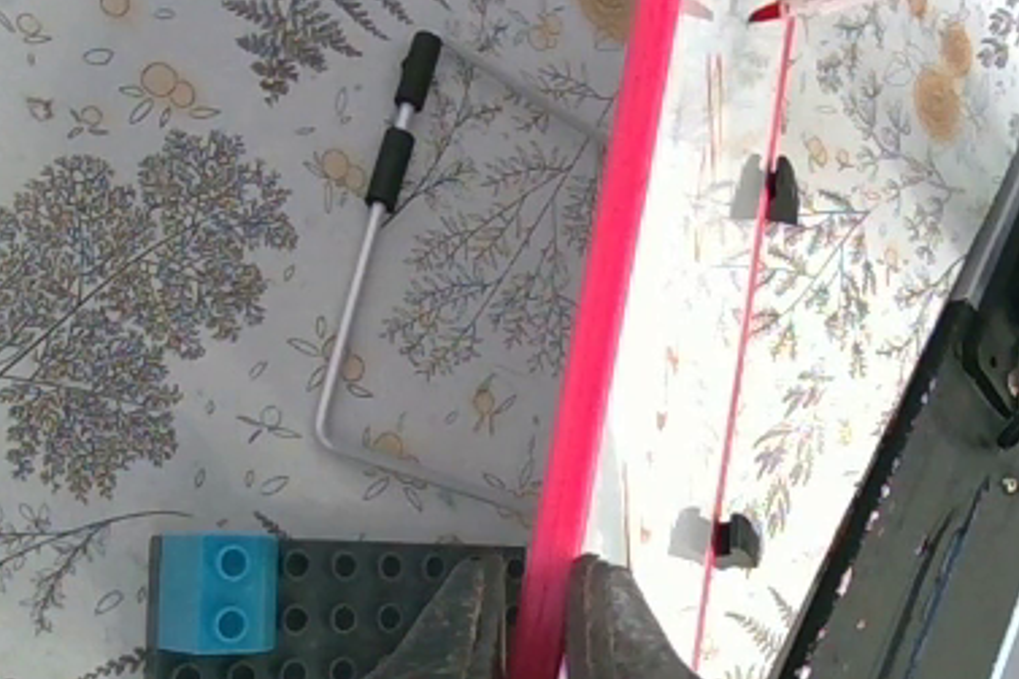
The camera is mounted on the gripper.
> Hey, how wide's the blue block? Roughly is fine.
0.03 m
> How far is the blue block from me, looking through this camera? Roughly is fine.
0.32 m
